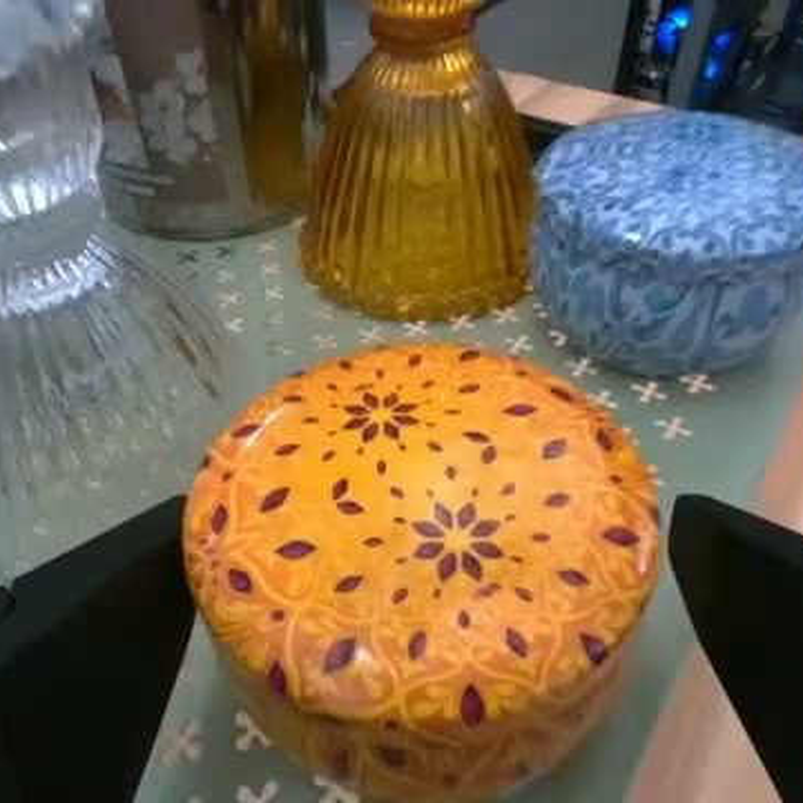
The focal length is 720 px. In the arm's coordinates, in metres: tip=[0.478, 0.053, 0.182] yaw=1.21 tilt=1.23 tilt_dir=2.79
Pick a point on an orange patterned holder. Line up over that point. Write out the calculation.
Orange patterned holder: at (420, 547)
Where the gripper would land: (443, 534)
Offset right in the image ≈ -0.004 m
Offset up in the image ≈ -0.018 m
Image right, in the arm's axes = (cos(yaw), sin(yaw)) = (cos(1.21), sin(1.21)) = (0.353, 0.936)
Image up, in the arm's axes = (-sin(yaw), cos(yaw)) = (-0.936, 0.353)
Move = offset right × image right + offset up × image up = -0.004 × (0.353, 0.936) + (-0.018) × (-0.936, 0.353) = (0.015, -0.010) m
New position = tip + move = (0.478, 0.053) + (0.015, -0.010) = (0.493, 0.043) m
Distance to move = √(0.015² + (-0.010)²) = 0.018 m
Lined up before the move (within 0.02 m)? 0.018 < 0.02, so yes
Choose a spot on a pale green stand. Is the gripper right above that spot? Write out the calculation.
Pale green stand: at (726, 424)
Where the gripper would land: (443, 534)
Offset right in the image ≈ 0.066 m
Offset up in the image ≈ 0.046 m
Image right, in the arm's axes = (cos(yaw), sin(yaw)) = (cos(1.21), sin(1.21)) = (0.353, 0.936)
Image up, in the arm's axes = (-sin(yaw), cos(yaw)) = (-0.936, 0.353)
Move = offset right × image right + offset up × image up = 0.066 × (0.353, 0.936) + 0.046 × (-0.936, 0.353) = (-0.020, 0.078) m
New position = tip + move = (0.478, 0.053) + (-0.020, 0.078) = (0.458, 0.131) m
Distance to move = √((-0.020)² + 0.078²) = 0.081 m
Lined up (within 0.02 m)? 0.081 ≥ 0.02, so no
